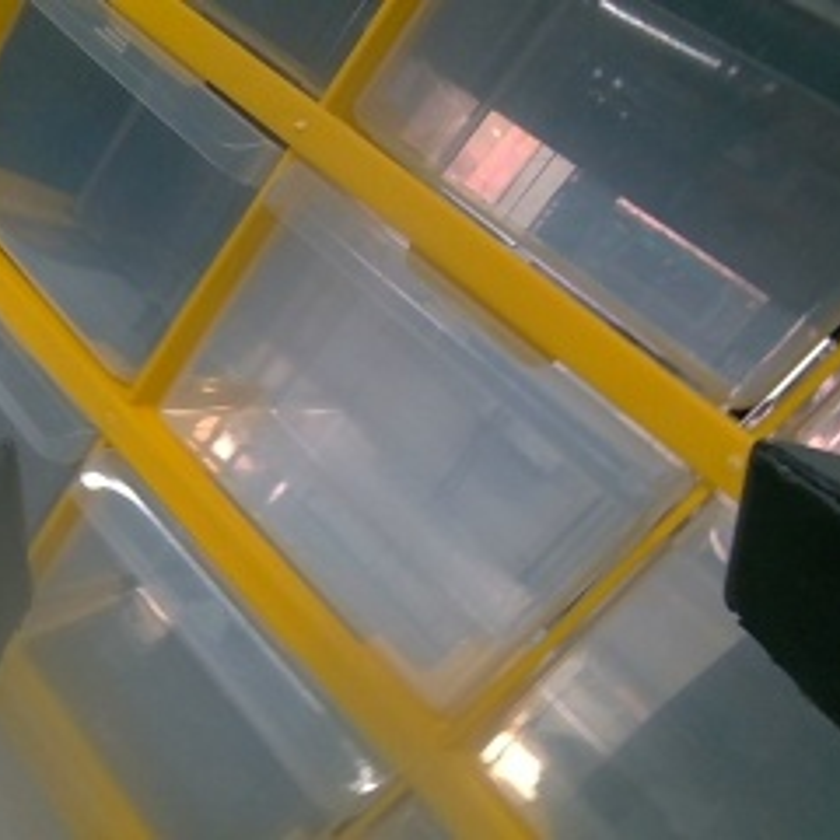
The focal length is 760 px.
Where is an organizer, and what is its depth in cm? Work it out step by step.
Location: (323, 218)
Endpoints: (224, 309), (574, 594)
Apparent span = √((574 - 224)² + (594 - 309)²) = 451 px
Physical span ≈ 11.2 cm
Distance from the camera = focal length × physical span / apparent span = 760 × 11.2 / 451 = 18.9 cm
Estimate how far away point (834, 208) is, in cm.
14.3
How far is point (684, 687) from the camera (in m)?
0.157
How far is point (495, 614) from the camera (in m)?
0.173
